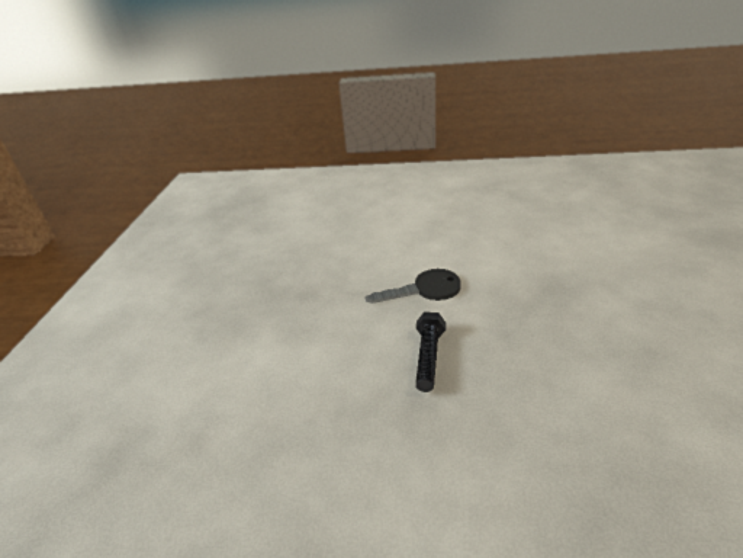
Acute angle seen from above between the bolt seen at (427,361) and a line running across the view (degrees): 80
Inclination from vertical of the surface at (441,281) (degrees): 89
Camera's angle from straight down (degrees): 54
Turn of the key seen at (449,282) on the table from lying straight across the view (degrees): 22
